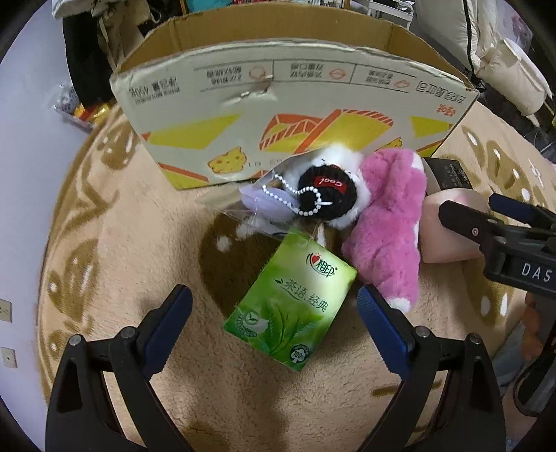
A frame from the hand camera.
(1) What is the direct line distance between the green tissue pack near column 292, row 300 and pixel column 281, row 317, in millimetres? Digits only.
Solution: 11
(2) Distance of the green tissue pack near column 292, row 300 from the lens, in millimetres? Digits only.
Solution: 111
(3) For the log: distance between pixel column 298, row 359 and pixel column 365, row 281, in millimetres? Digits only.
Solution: 60
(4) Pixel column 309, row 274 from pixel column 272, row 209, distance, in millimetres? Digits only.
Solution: 44
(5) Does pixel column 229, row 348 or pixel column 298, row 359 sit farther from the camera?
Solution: pixel column 229, row 348
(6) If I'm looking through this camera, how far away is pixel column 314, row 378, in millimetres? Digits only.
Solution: 119
